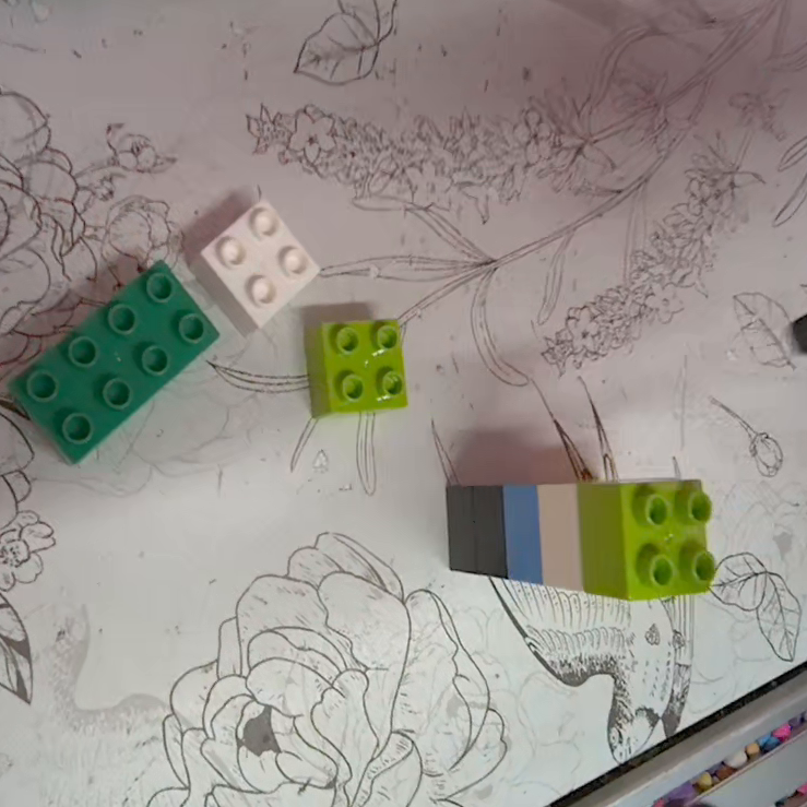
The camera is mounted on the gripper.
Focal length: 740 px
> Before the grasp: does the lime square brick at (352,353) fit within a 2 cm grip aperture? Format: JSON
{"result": false}
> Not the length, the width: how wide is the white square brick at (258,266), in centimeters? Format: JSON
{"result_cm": 3.5}
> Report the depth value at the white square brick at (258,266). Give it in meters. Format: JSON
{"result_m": 0.255}
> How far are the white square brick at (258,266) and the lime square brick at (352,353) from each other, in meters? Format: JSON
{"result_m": 0.043}
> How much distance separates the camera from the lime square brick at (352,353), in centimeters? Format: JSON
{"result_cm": 26.4}
